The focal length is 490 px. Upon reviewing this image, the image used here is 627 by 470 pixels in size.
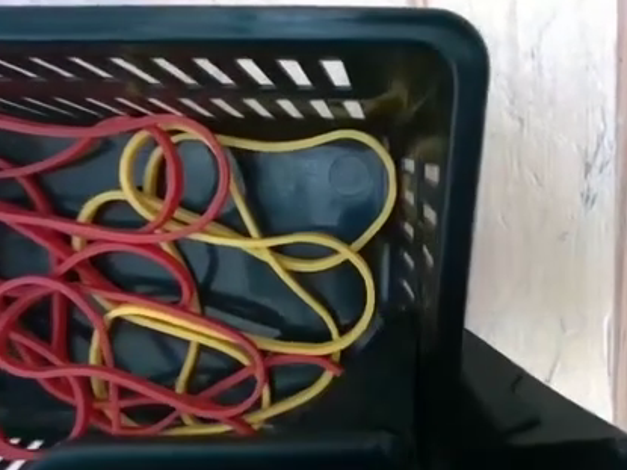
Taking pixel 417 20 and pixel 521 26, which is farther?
pixel 521 26

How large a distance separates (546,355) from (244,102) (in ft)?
0.343

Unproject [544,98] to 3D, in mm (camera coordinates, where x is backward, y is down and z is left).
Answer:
(-117, -34, -58)

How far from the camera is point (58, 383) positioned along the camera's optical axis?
0.156 metres

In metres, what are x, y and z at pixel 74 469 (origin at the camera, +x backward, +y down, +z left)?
(-0.037, 0.017, 0.017)

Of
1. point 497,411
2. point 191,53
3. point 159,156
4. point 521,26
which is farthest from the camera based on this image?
point 159,156

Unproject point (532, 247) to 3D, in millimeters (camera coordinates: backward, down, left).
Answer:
(-125, 3, -59)

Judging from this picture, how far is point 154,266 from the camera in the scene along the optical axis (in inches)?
5.75

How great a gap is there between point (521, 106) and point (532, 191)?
0.072ft

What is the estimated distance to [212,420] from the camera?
150 mm

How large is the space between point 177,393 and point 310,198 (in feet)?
0.228

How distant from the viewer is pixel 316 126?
0.125 m

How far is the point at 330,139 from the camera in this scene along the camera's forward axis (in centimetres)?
12.5

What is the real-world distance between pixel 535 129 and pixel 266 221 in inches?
2.94

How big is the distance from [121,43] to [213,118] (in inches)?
1.96

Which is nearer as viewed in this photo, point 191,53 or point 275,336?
point 191,53

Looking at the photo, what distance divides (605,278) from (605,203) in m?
0.021

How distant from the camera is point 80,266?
145 millimetres

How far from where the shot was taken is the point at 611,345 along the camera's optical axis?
12.6 centimetres

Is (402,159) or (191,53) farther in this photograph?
(402,159)

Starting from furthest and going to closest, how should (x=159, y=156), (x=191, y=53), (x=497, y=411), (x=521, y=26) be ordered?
(x=159, y=156) → (x=521, y=26) → (x=191, y=53) → (x=497, y=411)

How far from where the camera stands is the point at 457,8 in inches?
4.61

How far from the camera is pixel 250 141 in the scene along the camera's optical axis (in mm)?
128
